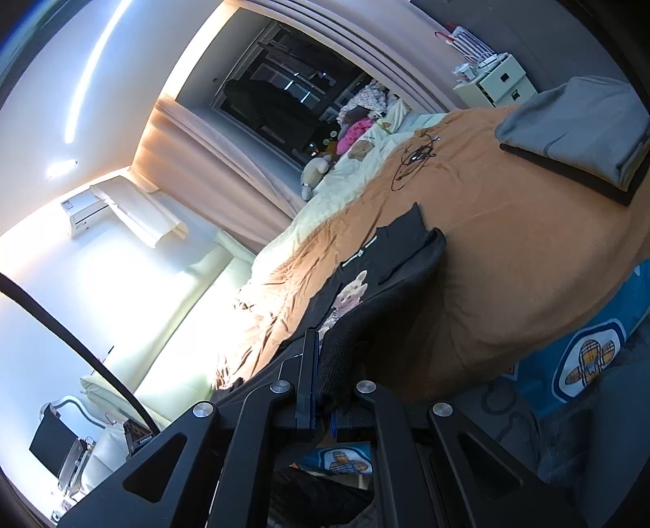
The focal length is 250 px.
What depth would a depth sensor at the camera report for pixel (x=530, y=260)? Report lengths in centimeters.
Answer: 15.3
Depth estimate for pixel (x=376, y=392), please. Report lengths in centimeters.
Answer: 7.8
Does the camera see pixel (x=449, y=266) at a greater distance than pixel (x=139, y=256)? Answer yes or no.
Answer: no
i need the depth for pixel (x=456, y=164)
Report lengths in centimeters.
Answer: 35.7
